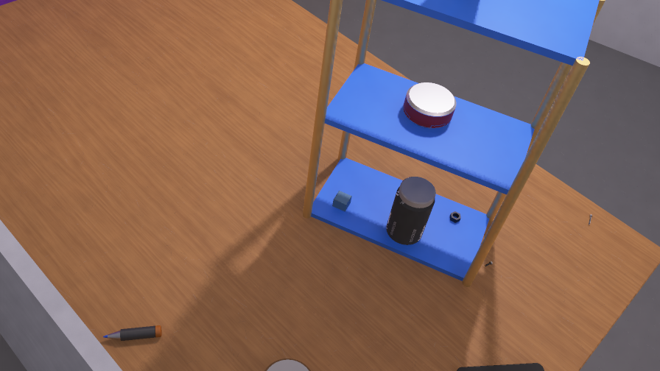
Euclidean distance the marker located at (x=136, y=333) to the can located at (x=429, y=105) (cm):
60
Euclidean distance point (x=396, y=249) to the jar located at (x=411, y=210) (cm):
11
Euclidean distance the block located at (x=342, y=201) to point (x=398, y=249) (cm):
14
